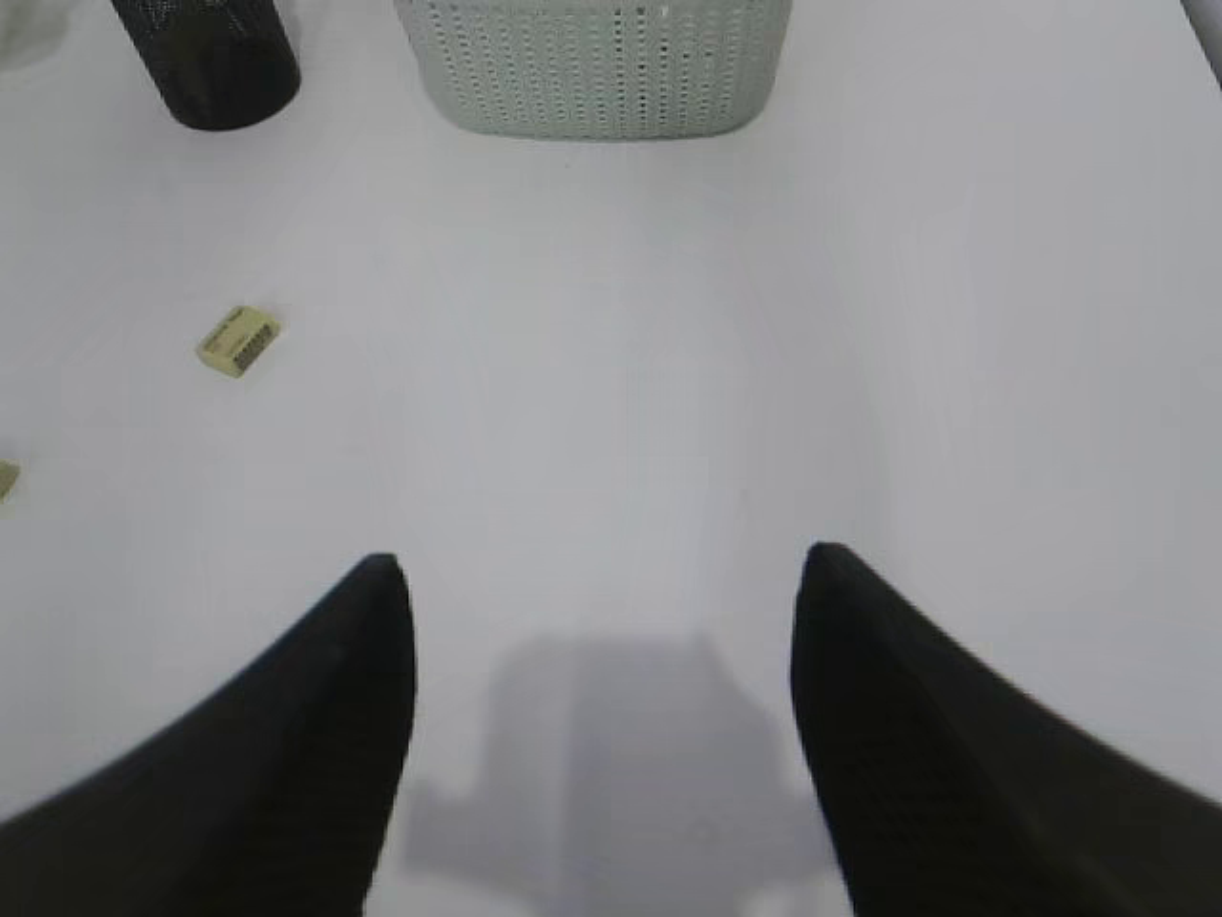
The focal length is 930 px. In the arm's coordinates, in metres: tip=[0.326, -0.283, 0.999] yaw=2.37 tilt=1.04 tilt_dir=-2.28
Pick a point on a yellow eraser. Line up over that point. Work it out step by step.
Yellow eraser: at (249, 329)
Where the gripper would land: (671, 893)
Error right in the image ≈ -0.176 m
Error up in the image ≈ 0.233 m
Image right, in the arm's axes = (cos(yaw), sin(yaw)) = (cos(2.37), sin(2.37)) = (-0.717, 0.697)
Image up, in the arm's axes = (-sin(yaw), cos(yaw)) = (-0.697, -0.717)
Move = error right * image right + error up * image up = -0.176 * (-0.717, 0.697) + 0.233 * (-0.697, -0.717) = (-0.036, -0.290) m
Target = tip + move = (0.326, -0.283) + (-0.036, -0.290) = (0.290, -0.573) m
Length of the move = sqrt((-0.036)^2 + (-0.290)^2) = 0.292 m
Lined up already (within 0.02 m)? 0.292 >= 0.02, so no
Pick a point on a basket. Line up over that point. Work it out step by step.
Basket: at (524, 67)
Where the gripper would land: (671, 893)
Error right in the image ≈ -0.049 m
Error up in the image ≈ 0.359 m
Image right, in the arm's axes = (cos(yaw), sin(yaw)) = (cos(2.37), sin(2.37)) = (-0.717, 0.697)
Image up, in the arm's axes = (-sin(yaw), cos(yaw)) = (-0.697, -0.717)
Move = error right * image right + error up * image up = -0.049 * (-0.717, 0.697) + 0.359 * (-0.697, -0.717) = (-0.215, -0.292) m
Target = tip + move = (0.326, -0.283) + (-0.215, -0.292) = (0.111, -0.575) m
Length of the move = sqrt((-0.215)^2 + (-0.292)^2) = 0.363 m
Lined up already (within 0.02 m)? 0.363 >= 0.02, so no
